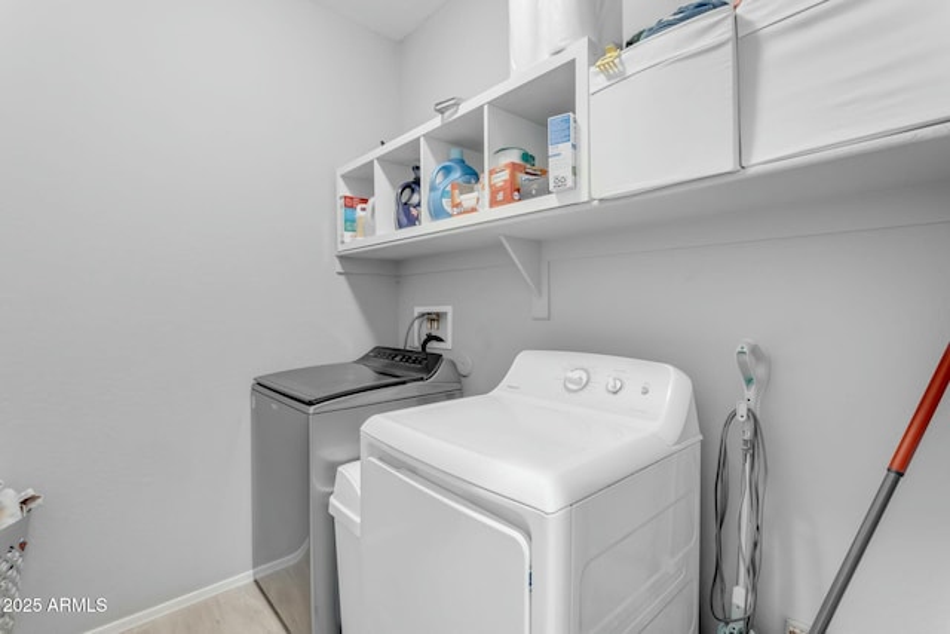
The estimated width of the white box on shelf near <667, 109> is 32 centimetres.
Between the cardboard box near <563, 152> and the white box on shelf near <667, 109>, the one that lies farther from the camera is the cardboard box.
From one end to the other, the cardboard box near <563, 152> is roughly 17 centimetres.
